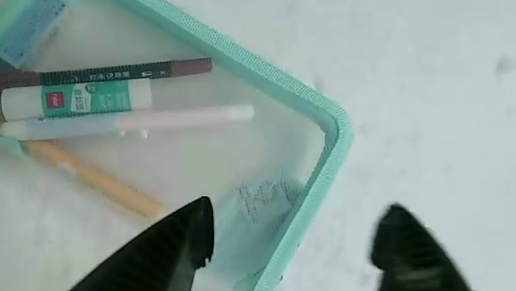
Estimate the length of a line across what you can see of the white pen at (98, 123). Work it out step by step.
Actual size ≈ 16.3 cm
Edge pixels: (0, 132), (254, 110)
Size in pixels = √((254 - 0)² + (132 - 110)²) = 255 px
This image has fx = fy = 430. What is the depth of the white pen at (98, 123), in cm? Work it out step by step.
Depth = focal length × actual size / size in pixels = 430 × 16.3 / 255 = 27.5 cm
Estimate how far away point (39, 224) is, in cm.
28.6
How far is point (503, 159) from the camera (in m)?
0.357
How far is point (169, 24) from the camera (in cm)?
30.5
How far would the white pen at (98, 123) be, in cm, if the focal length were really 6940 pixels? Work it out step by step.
Depth = focal length × actual size / size in pixels = 6940 × 16.3 / 255 = 443.6 cm
